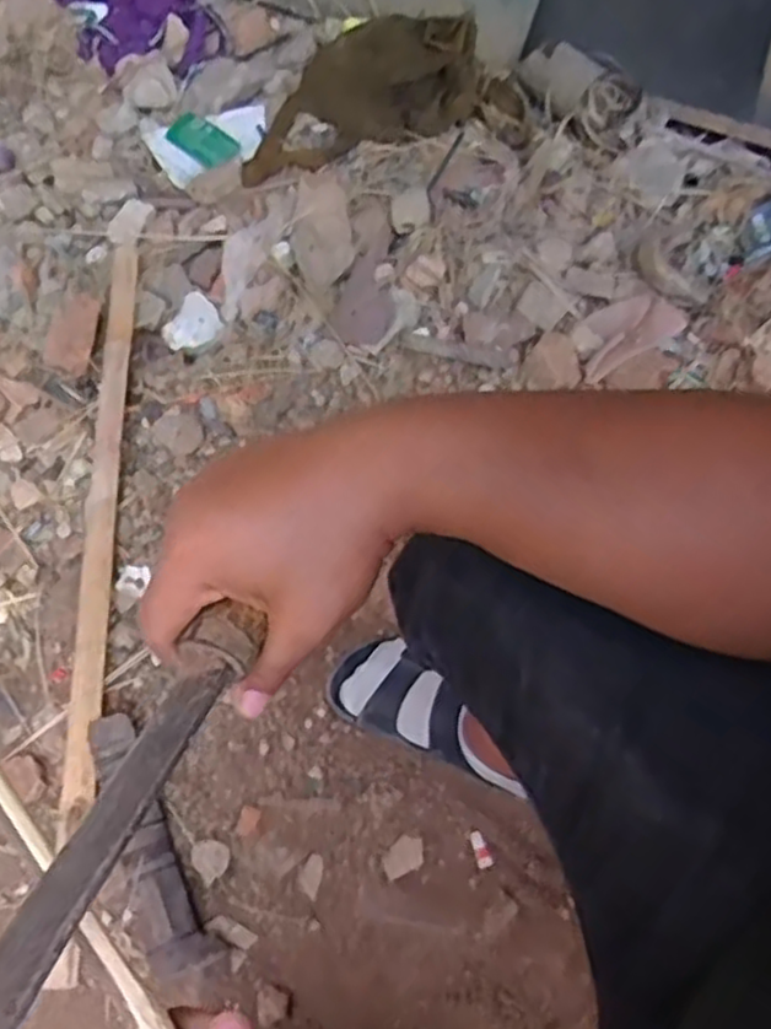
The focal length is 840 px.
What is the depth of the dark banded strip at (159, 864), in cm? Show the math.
Edges: (98, 719), (203, 973)
Physical size ≈ 25.0 cm
Size in pixels = √((203 - 98)² + (973 - 719)²) = 275 px
Distance from the camera = focal length · physical size / size in pixels = 840 · 25.0 / 275 = 76.4 cm
